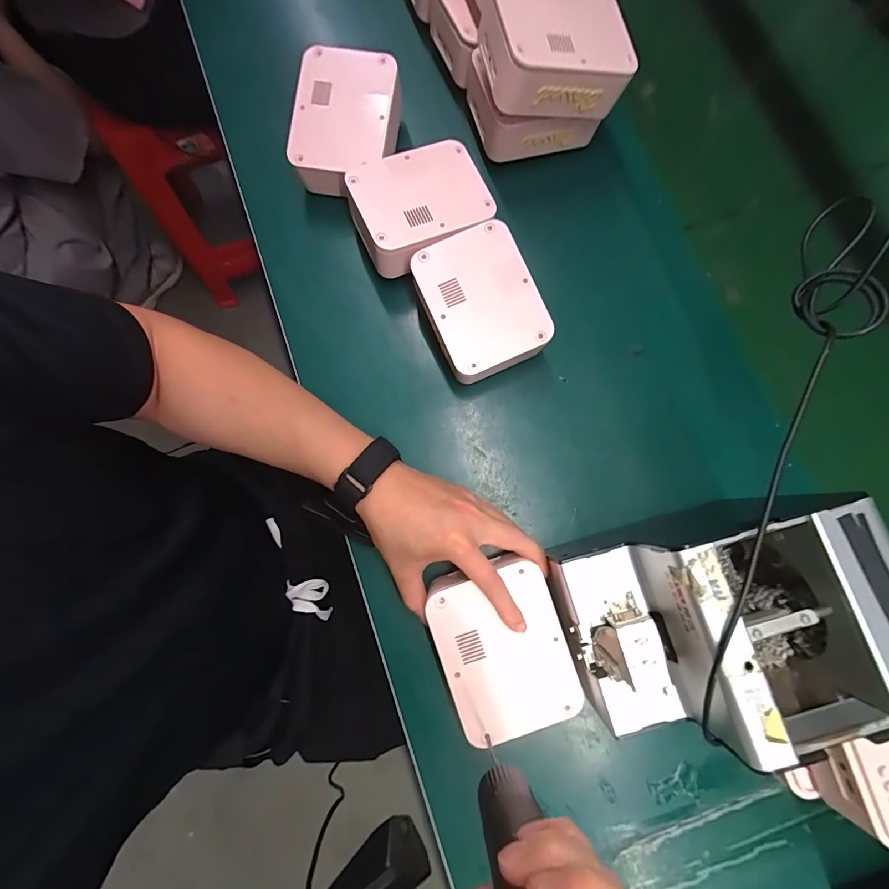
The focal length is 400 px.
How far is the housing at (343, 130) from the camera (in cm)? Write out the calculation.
Edge pixels: (343, 47), (343, 196)
Real size ~ 15.6 cm
Apparent size = 196 - 47 = 149 px
Depth = focal length * real size / apparent size = 400 * 15.6 / 149 = 41.9 cm
